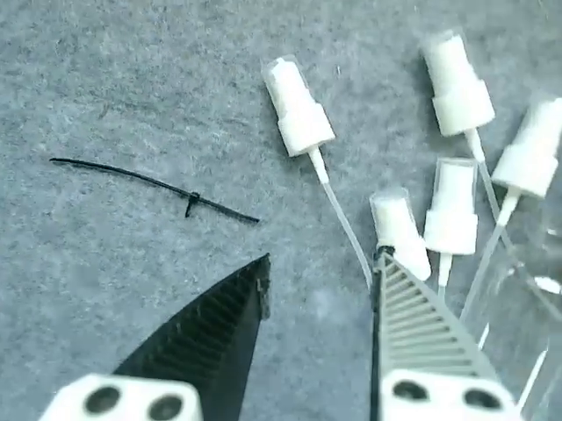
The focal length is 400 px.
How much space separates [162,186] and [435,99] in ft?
0.45

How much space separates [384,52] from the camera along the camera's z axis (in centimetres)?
18.6

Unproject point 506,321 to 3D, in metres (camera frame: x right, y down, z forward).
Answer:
(0.113, 0.056, 0.200)

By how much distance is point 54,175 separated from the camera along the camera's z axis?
0.20m

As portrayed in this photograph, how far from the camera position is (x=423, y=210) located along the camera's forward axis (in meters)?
0.20

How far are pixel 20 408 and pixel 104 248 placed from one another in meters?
0.11

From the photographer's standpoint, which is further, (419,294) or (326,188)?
(326,188)

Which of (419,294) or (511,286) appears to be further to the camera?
(511,286)

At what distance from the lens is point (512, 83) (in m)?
0.18

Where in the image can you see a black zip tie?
(192, 199)

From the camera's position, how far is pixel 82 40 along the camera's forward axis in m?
0.19

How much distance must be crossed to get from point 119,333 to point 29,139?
4.39 inches

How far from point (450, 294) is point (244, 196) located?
0.377ft

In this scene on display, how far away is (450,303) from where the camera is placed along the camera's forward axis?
201 mm

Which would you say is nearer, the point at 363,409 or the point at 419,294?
the point at 419,294

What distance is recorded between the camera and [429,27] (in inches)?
7.21

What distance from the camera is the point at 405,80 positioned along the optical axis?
0.19 meters

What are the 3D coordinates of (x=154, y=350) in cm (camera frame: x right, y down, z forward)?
(-2.9, 3.2, 9.1)
